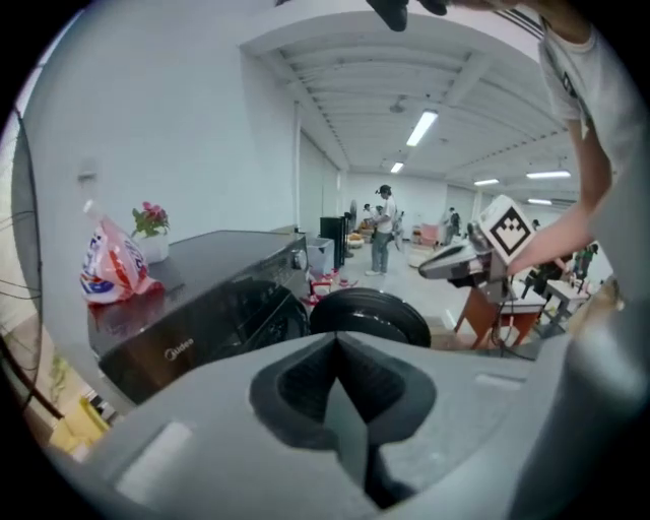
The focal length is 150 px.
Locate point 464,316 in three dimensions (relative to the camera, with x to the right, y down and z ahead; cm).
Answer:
(121.6, 51.2, 107.3)

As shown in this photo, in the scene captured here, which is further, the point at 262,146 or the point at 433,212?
the point at 433,212

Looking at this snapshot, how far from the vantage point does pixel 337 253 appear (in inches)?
102.05

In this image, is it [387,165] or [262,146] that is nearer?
[262,146]

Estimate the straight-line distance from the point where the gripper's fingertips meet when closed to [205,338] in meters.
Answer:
0.23

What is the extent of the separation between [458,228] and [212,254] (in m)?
5.76

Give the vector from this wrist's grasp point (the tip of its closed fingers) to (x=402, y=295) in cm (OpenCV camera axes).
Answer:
(102.9, 45.0, 193.3)

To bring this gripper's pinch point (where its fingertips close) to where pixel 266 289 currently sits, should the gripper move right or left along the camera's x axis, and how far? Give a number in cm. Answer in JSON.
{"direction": "left", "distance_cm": 15.6}

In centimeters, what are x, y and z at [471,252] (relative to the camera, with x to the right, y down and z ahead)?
(23.6, -1.3, 20.1)

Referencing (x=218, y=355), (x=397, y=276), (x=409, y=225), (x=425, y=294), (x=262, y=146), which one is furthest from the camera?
(x=409, y=225)

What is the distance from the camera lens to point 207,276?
0.24 meters

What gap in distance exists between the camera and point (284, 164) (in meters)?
1.49

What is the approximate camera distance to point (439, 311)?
165.9 cm

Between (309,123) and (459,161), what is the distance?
11.412 feet

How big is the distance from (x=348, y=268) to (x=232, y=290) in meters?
2.65

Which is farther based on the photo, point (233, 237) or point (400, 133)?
point (400, 133)

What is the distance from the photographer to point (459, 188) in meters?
3.88

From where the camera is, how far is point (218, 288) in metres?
0.22

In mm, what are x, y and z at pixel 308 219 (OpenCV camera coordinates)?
(-375, -686, 2539)

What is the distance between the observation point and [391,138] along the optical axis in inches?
92.94

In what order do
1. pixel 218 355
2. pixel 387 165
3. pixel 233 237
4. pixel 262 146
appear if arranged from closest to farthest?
pixel 218 355 → pixel 233 237 → pixel 262 146 → pixel 387 165

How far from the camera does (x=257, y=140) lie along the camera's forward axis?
1036mm

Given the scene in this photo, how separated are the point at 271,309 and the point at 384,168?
200.85 inches

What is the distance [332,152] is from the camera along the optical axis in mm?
3036

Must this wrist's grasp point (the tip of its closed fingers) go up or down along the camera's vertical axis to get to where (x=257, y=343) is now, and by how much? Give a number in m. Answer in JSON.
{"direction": "down", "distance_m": 0.139}

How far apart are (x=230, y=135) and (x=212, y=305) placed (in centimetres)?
122.5

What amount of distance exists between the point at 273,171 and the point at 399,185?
13.999ft
